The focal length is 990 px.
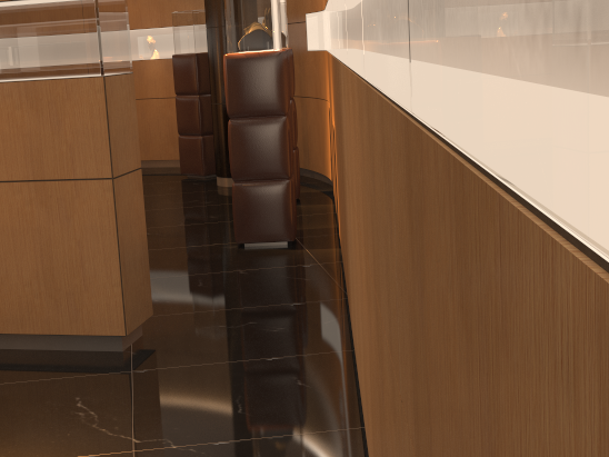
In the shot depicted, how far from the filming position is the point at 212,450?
3860mm

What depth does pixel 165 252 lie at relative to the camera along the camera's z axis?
7.64 m

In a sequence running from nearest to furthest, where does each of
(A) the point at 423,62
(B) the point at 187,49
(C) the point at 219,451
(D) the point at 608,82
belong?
(D) the point at 608,82 < (A) the point at 423,62 < (C) the point at 219,451 < (B) the point at 187,49

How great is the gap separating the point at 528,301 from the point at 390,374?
1.42 meters

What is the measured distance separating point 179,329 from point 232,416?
4.60 ft

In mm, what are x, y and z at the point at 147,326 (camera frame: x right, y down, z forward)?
(-906, 563, 5634)

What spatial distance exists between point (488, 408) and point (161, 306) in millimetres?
5389

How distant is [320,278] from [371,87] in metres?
4.41

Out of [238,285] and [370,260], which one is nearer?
[370,260]

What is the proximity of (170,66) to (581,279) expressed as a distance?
12.7 meters

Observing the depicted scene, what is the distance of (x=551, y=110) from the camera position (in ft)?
1.78

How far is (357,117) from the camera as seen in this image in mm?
3026

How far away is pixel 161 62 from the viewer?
42.3 ft

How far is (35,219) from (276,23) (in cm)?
300

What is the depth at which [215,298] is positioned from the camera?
6.19m

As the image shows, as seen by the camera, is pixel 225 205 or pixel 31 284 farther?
pixel 225 205

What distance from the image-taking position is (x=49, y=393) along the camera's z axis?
4591 millimetres

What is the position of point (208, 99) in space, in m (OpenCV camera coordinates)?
(-1.15, -1.54, 11.71)

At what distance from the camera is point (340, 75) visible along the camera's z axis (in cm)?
477

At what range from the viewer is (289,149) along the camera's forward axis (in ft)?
24.7

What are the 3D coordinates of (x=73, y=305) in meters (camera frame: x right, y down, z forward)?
(-1.21, 0.40, 5.12)

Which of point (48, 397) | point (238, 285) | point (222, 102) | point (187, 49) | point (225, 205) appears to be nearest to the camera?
point (48, 397)

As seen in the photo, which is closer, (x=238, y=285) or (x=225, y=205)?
(x=238, y=285)
